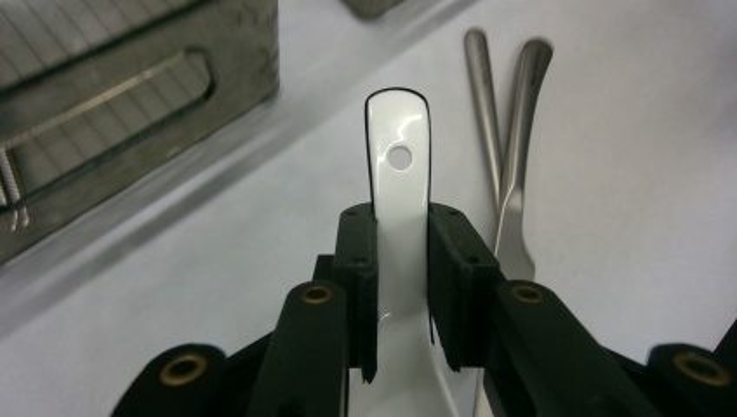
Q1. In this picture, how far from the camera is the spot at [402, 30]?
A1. 210 millimeters

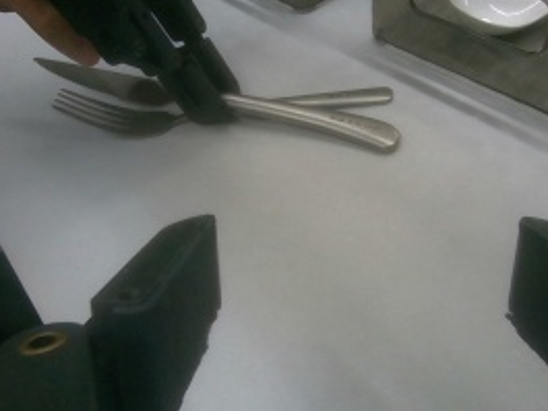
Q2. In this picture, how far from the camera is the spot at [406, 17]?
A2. 266 millimeters

